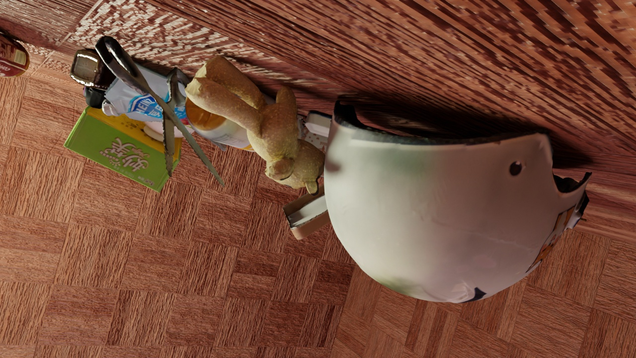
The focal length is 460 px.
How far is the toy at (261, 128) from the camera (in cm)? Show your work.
Opposite edges: (206, 61), (322, 174)
True span ~ 14.4 cm
Span in the image = sqrt((322 - 206)**2 + (174 - 61)**2) = 162 px
Distance = focal length * true span / span in the image = 460 * 14.4 / 162 = 40.9 cm
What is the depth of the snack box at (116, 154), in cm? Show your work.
Opposite edges: (70, 131), (168, 177)
True span ~ 18.7 cm
Span in the image = sqrt((168 - 70)**2 + (177 - 131)**2) = 108 px
Distance = focal length * true span / span in the image = 460 * 18.7 / 108 = 79.6 cm
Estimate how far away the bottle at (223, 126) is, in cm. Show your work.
Opposite edges: (186, 113), (253, 151)
True span ~ 8.7 cm
Span in the image = sqrt((253 - 186)**2 + (151 - 113)**2) = 77 px
Distance = focal length * true span / span in the image = 460 * 8.7 / 77 = 52.0 cm
